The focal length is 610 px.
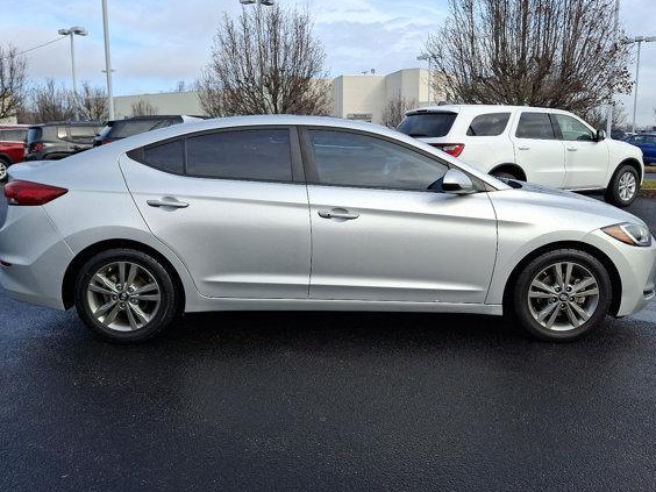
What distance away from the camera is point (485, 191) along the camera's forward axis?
4278mm

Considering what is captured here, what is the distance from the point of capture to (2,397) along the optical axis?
11.4ft

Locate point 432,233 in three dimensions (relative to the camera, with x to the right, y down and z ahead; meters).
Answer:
(0.71, -0.09, 4.14)

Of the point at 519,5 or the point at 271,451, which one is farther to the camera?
the point at 519,5

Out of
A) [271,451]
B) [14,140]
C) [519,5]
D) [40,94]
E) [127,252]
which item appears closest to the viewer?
[271,451]

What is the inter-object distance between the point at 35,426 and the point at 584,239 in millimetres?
3617

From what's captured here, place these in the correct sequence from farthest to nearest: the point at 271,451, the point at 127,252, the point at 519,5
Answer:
the point at 519,5, the point at 127,252, the point at 271,451

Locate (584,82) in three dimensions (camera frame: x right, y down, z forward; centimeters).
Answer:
(614, -393, 1463)

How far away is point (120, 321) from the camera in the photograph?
4.26m

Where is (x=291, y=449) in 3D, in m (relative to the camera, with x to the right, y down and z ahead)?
(-0.18, 0.99, 2.98)

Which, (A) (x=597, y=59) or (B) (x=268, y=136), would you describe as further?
(A) (x=597, y=59)

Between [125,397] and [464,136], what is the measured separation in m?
6.85

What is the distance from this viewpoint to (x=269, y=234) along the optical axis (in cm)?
408

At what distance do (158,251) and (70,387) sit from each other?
101cm

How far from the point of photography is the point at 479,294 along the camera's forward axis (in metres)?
4.27

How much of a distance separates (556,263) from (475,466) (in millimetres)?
1938

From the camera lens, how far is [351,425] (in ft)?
10.6

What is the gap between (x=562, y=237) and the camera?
4235mm

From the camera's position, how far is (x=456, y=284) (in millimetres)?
4234

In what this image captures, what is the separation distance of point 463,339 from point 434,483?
1897 mm

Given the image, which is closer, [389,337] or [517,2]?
[389,337]

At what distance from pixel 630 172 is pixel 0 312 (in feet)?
34.6

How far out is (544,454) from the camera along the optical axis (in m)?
2.97
